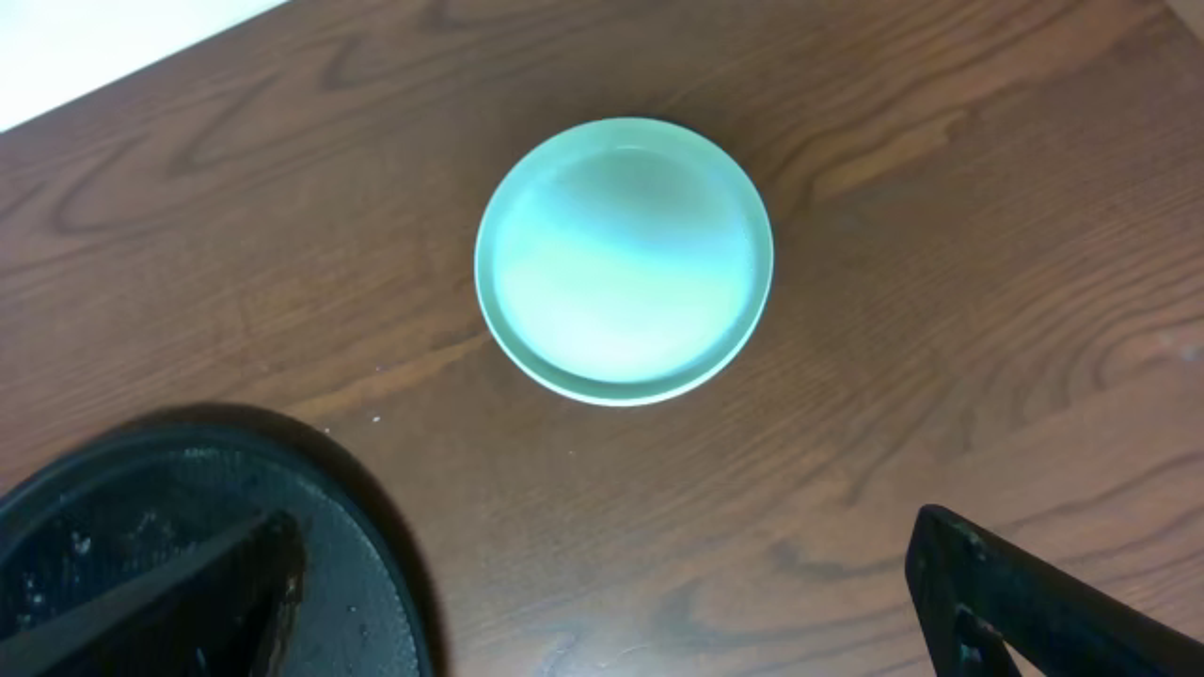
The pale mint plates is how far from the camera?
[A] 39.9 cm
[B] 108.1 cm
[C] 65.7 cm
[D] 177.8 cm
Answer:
[A] 39.9 cm
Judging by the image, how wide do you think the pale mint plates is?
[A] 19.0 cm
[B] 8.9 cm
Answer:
[A] 19.0 cm
